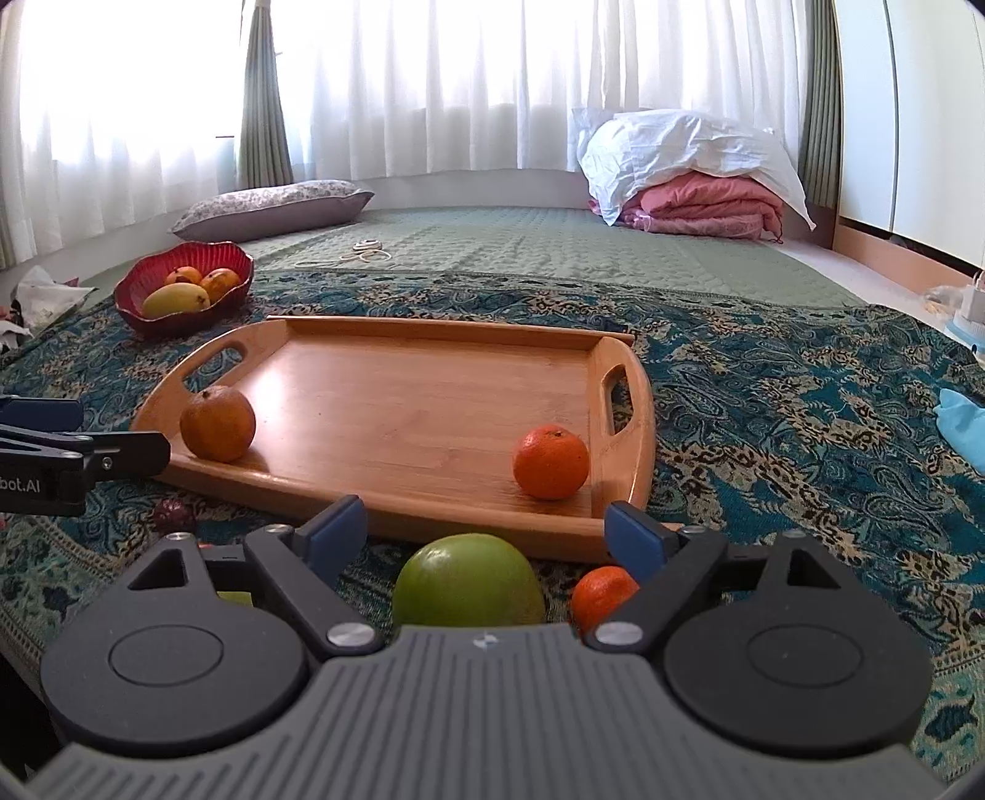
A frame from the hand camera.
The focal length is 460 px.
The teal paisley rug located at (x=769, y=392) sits 0.35 metres from the camera.
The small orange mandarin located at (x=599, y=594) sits 0.16 metres from the camera.
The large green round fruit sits 0.15 metres from the camera.
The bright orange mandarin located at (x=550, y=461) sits 0.23 metres from the camera.
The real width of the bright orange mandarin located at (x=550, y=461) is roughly 0.04 metres.
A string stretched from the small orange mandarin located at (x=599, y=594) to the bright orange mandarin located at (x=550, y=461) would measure 0.08 metres.
